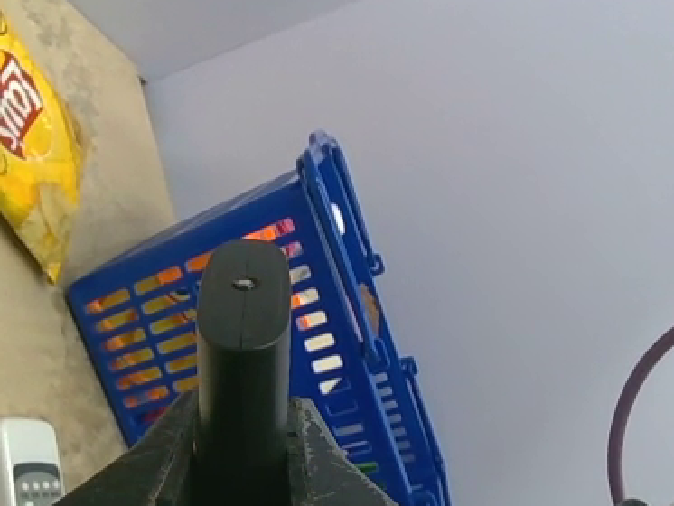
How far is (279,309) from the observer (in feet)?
0.341

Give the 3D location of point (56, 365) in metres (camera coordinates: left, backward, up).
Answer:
(0.190, -0.462, -0.077)

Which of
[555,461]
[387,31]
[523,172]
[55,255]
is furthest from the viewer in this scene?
[387,31]

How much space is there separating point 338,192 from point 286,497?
23.81 inches

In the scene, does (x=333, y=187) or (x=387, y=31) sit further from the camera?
(x=387, y=31)

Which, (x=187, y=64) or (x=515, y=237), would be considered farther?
(x=187, y=64)

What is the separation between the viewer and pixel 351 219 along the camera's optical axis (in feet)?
2.347

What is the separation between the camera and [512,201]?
80.9 cm

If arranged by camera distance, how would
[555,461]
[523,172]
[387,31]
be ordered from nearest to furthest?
[555,461] → [523,172] → [387,31]

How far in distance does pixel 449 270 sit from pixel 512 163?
139mm

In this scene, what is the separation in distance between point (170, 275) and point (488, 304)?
0.423 meters

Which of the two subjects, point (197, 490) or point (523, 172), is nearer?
point (197, 490)

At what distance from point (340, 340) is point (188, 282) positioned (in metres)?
0.112

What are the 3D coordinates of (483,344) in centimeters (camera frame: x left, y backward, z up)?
(-16.1, -78.9, -10.2)

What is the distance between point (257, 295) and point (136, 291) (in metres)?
0.404

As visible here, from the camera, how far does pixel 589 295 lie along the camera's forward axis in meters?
0.778

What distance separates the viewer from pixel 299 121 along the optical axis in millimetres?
868

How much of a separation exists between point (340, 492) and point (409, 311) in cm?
72.1

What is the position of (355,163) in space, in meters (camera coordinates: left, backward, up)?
(-0.020, -0.848, 0.105)

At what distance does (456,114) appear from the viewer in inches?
32.91

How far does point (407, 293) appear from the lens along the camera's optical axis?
813 mm

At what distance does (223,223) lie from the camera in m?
0.472

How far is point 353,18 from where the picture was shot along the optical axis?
0.877 meters
